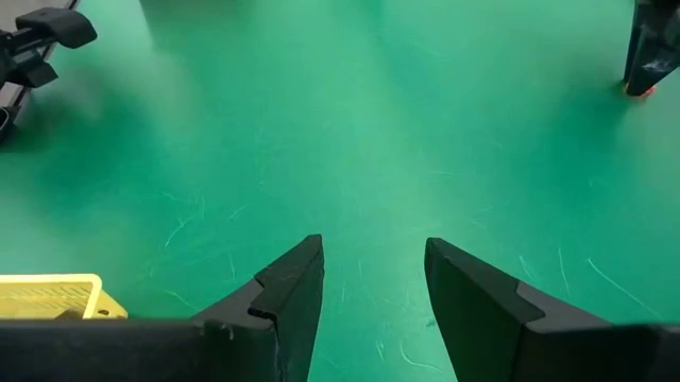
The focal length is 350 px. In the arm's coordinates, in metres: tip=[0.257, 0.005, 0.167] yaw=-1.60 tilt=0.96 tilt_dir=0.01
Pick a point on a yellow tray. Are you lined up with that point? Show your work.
Yellow tray: pixel (38, 296)
Spot straight below the gripper: (371, 346)
Error right in the image ≈ -0.221 m
Error up in the image ≈ 0.024 m
Image right, in the arm's axes = (cos(yaw), sin(yaw)) = (cos(-1.60), sin(-1.60)) = (-0.029, -1.000)
Image up, in the arm's axes = (-sin(yaw), cos(yaw)) = (1.000, -0.029)
Move = error right · image right + error up · image up = -0.221 · (-0.029, -1.000) + 0.024 · (1.000, -0.029) = (0.030, 0.220) m
Target = tip + move = (0.257, 0.005) + (0.030, 0.220) = (0.287, 0.225) m
Length of the move = √(0.030² + 0.220²) = 0.222 m
Lined up (within 0.02 m)? 0.222 ≥ 0.02, so no
